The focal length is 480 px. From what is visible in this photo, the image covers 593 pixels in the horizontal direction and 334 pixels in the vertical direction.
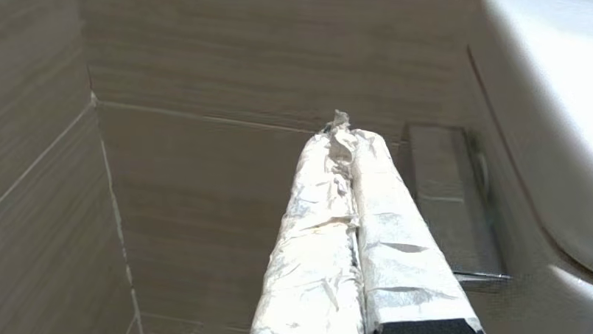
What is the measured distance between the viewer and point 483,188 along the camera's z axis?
7.30 inches

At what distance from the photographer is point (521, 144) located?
0.158 m

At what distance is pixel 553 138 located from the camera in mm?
140

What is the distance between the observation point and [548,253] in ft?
0.459

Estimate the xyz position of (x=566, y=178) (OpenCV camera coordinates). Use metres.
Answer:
(0.075, 0.003, 0.131)

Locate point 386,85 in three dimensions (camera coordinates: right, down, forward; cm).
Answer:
(7.6, -6.9, 40.3)

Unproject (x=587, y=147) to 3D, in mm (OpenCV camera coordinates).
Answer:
(79, -5, 128)

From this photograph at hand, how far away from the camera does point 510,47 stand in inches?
7.34

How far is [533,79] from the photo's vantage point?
0.528 feet

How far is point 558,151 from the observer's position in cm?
13.6

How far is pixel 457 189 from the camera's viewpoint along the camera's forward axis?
0.188 meters

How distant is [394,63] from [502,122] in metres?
0.223

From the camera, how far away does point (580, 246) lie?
0.130 m
